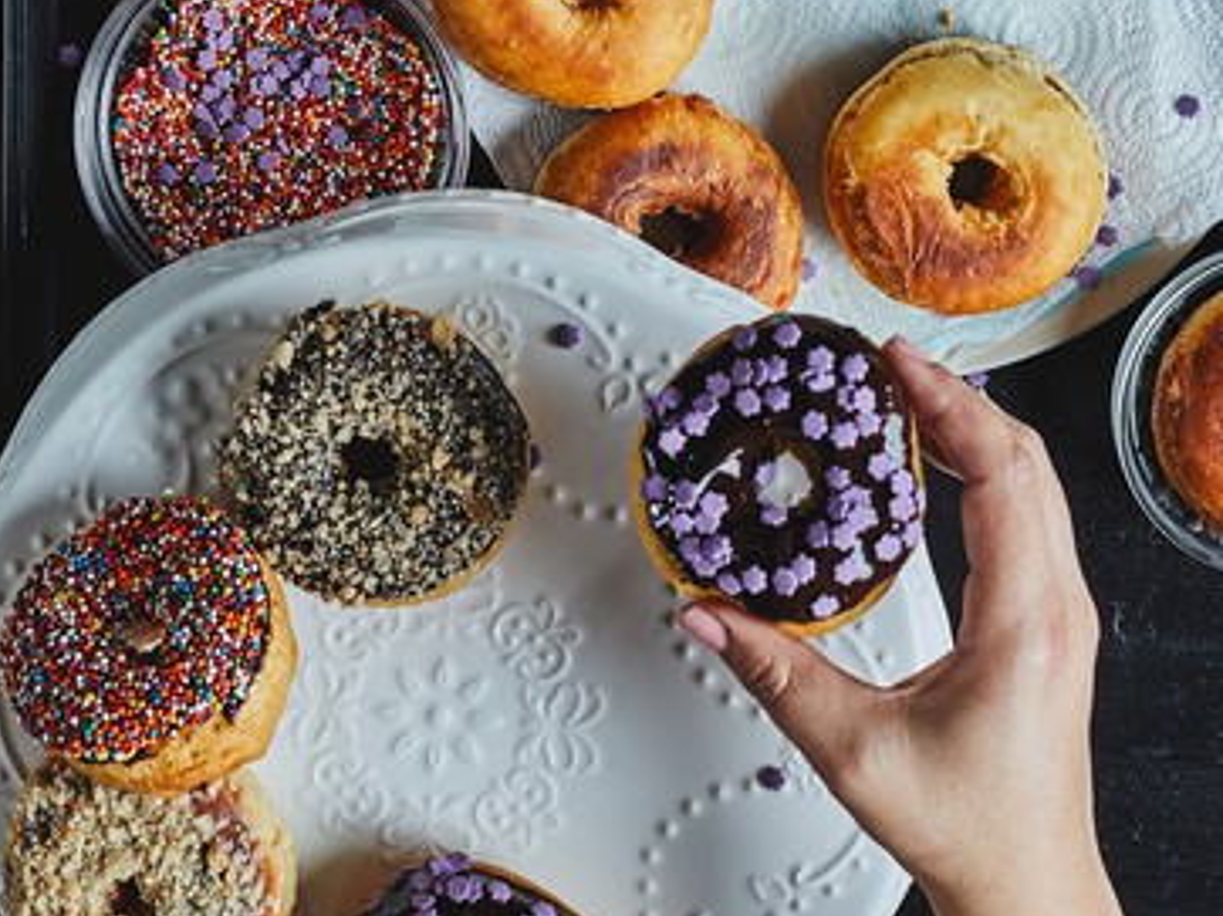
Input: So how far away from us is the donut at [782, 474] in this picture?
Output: Depth: 83.8 cm.
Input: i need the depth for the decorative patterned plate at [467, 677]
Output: Looks like 86.9 cm.
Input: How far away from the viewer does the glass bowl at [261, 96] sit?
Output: I'd say 95.2 cm.
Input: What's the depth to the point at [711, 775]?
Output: That's 87.2 cm.
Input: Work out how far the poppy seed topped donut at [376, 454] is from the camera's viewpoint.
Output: Around 89.4 cm.
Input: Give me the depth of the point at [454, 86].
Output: Approximately 95.8 cm.
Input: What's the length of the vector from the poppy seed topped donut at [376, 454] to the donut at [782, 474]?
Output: About 12.0 cm, straight-line.
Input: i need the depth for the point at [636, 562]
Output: Maybe 86.7 cm.
